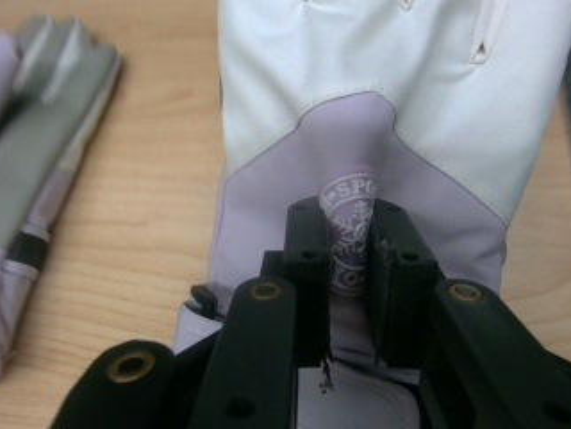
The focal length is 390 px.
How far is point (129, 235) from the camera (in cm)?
21.6
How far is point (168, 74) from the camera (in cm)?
26.7
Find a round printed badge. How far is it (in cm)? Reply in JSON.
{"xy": [348, 222], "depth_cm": 9.2}
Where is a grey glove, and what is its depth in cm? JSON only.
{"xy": [11, 179], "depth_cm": 20.7}
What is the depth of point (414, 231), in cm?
8.5
